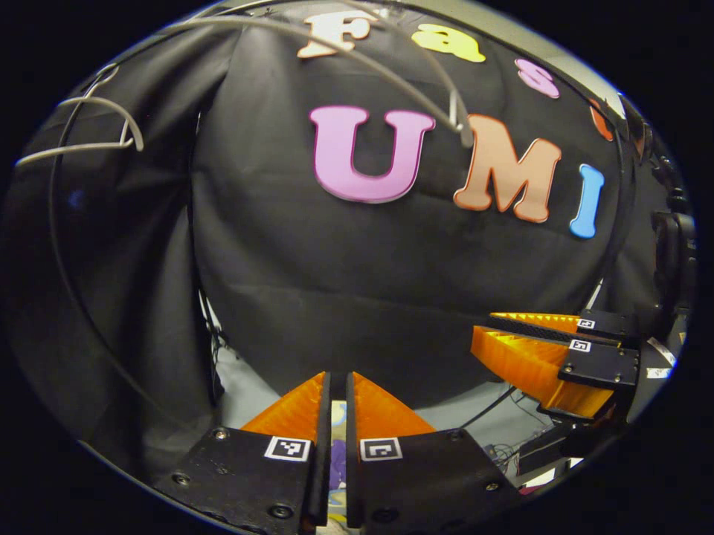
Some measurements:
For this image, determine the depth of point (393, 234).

About 0.552 m

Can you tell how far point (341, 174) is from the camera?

About 0.514 m

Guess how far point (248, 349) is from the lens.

About 0.730 m

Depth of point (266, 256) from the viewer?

About 0.587 m

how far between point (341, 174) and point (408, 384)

About 0.789 m

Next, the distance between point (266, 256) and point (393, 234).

About 0.329 m

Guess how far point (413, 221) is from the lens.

About 0.537 m

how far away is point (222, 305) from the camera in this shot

About 0.659 m

